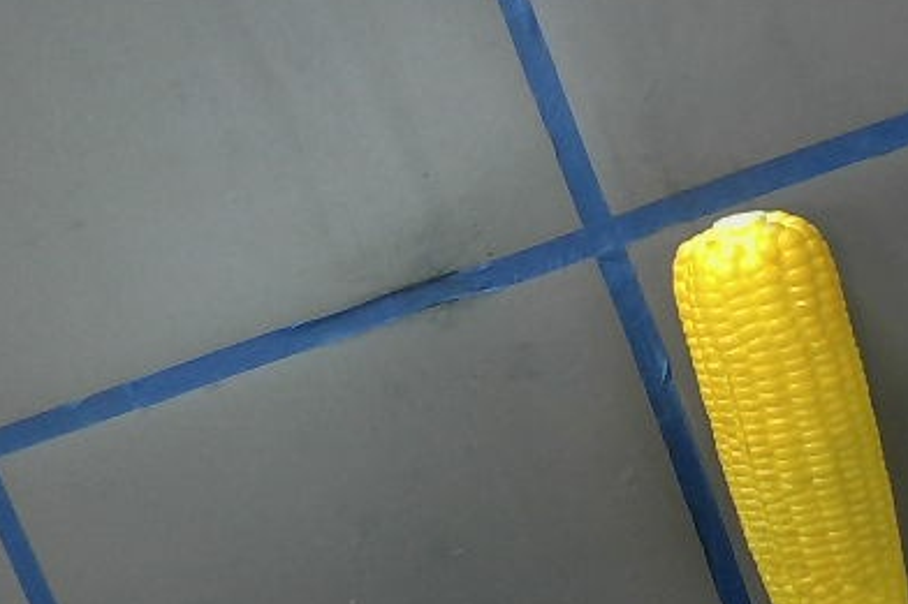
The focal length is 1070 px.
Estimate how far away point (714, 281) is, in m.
0.315
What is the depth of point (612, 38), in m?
0.347
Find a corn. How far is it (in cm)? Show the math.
Location: (777, 359)
Edges: (735, 503), (883, 464)
Apparent size = √((883 - 735)² + (503 - 464)²) = 153 px
Real size ≈ 4.7 cm
Distance = focal length × real size / apparent size = 1070 × 4.7 / 153 = 32.9 cm
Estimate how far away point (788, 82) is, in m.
0.346
